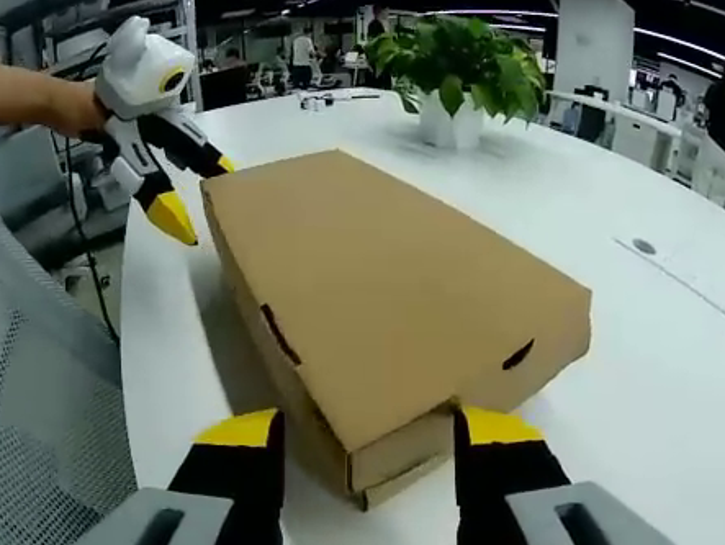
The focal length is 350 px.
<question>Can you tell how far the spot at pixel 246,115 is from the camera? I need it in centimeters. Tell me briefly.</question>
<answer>The spot at pixel 246,115 appears at a camera distance of 113.8cm.</answer>
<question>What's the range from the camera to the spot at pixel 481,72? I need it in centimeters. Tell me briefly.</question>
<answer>Relative to the camera, the spot at pixel 481,72 sits at a depth of 53.5cm.</answer>
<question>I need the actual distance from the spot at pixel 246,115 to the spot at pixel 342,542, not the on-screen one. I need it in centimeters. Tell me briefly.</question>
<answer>The distance separating the spot at pixel 246,115 and the spot at pixel 342,542 is roughly 130.3cm.</answer>
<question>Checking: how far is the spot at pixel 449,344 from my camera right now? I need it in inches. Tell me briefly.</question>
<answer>From the lens, the spot at pixel 449,344 is about 5.1in away.</answer>
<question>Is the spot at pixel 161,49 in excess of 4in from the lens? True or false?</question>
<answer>True</answer>
